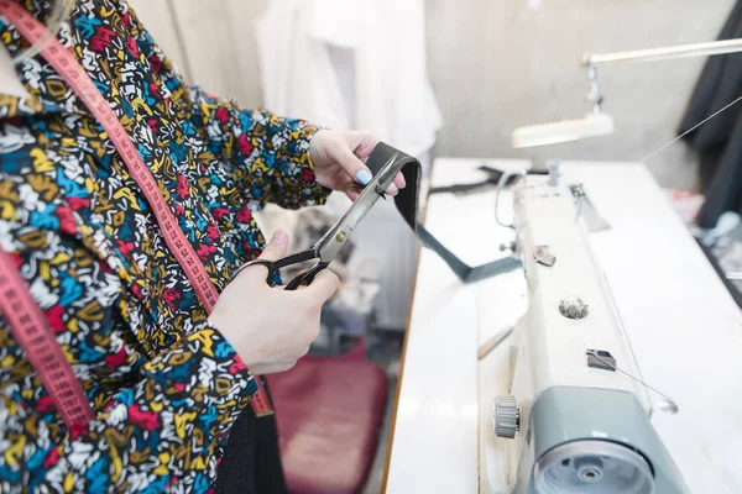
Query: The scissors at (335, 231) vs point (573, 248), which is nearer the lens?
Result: The scissors at (335, 231)
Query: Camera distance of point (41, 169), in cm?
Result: 39.6 cm
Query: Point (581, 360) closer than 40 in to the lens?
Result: Yes
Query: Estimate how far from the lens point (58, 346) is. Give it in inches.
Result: 15.2 in
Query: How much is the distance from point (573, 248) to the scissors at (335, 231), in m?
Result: 0.278 m
